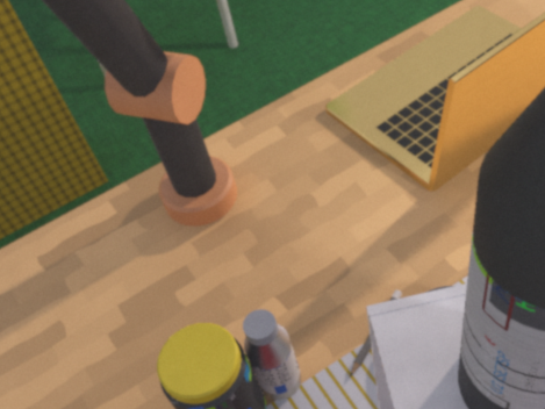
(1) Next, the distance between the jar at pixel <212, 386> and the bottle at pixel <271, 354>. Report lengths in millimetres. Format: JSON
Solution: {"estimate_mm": 70}
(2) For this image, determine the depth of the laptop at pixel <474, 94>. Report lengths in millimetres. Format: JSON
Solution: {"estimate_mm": 706}
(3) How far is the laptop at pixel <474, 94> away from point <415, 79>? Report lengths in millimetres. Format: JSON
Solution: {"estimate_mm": 240}
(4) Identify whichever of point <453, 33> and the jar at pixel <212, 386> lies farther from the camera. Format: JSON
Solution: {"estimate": "point <453, 33>"}
